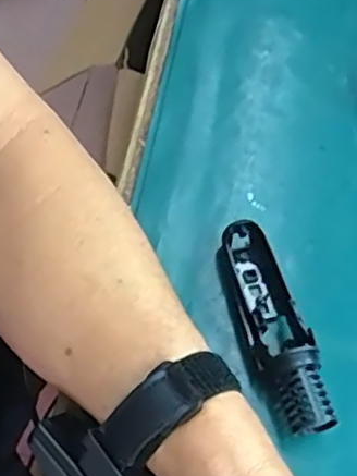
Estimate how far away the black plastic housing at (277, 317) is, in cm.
35.8
